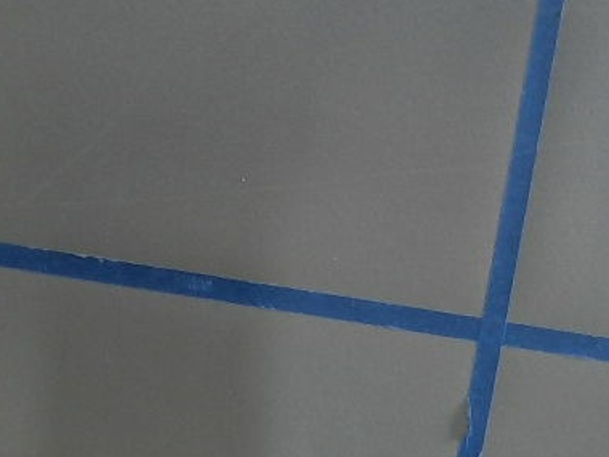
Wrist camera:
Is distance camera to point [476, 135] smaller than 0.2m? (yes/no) no
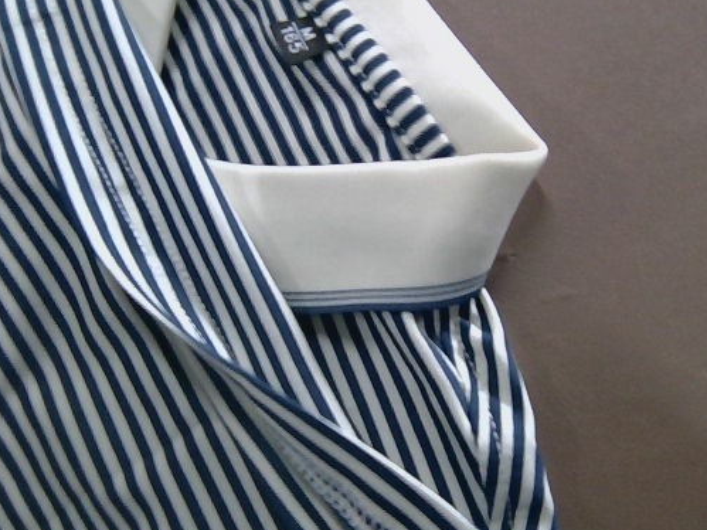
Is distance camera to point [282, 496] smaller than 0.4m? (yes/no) yes
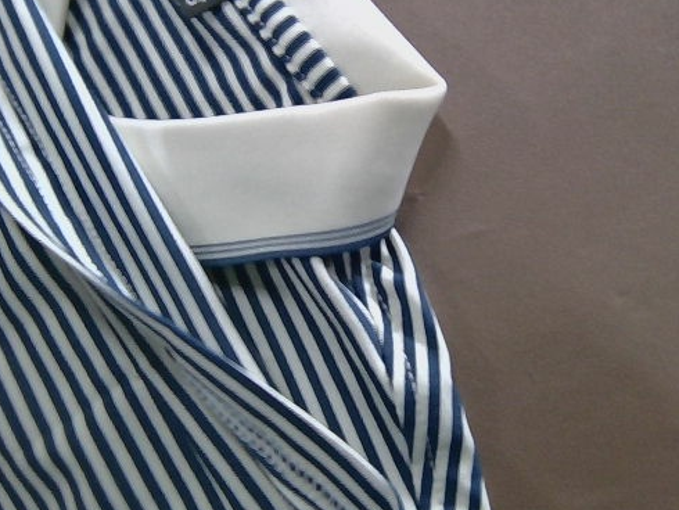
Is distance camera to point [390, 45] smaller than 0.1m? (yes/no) no
